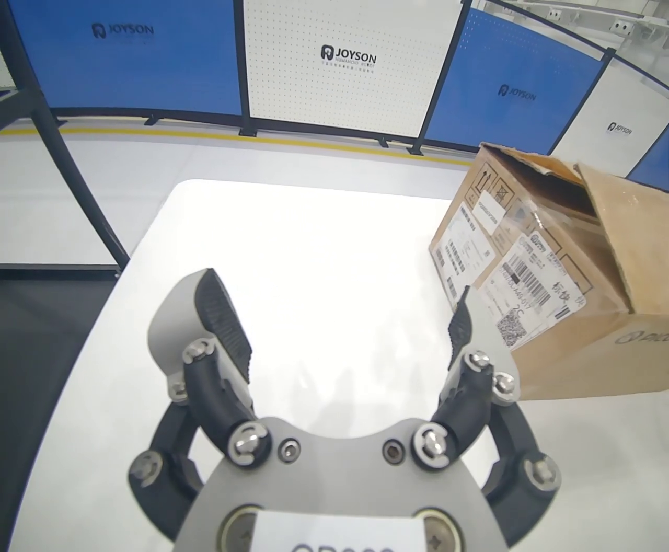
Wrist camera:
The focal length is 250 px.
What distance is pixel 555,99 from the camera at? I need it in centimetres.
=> 213.8 cm.
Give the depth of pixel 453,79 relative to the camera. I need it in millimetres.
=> 1976 mm.
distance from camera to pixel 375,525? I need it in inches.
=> 2.0 in.
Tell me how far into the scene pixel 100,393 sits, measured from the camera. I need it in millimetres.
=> 201 mm.
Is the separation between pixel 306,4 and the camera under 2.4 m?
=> Yep.
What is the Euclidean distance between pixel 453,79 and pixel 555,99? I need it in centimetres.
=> 109.6 cm.
